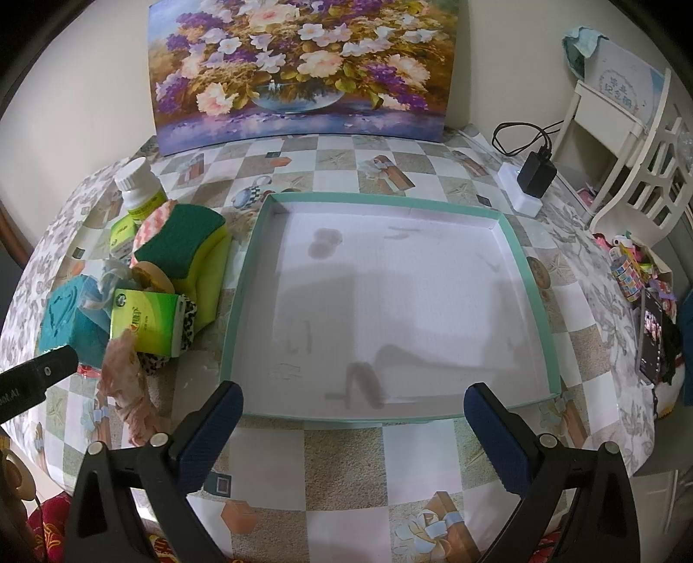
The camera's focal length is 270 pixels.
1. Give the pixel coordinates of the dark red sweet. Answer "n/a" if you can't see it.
n/a
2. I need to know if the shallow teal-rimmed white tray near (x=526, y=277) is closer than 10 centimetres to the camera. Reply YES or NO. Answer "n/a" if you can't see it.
NO.
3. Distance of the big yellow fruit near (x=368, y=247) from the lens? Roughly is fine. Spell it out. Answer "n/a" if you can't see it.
n/a
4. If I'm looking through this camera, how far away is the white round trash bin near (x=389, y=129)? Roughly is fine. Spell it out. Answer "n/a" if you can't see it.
n/a
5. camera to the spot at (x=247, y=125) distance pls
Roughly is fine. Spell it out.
Thirty-nine centimetres.
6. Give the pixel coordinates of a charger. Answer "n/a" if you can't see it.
(x=530, y=177)
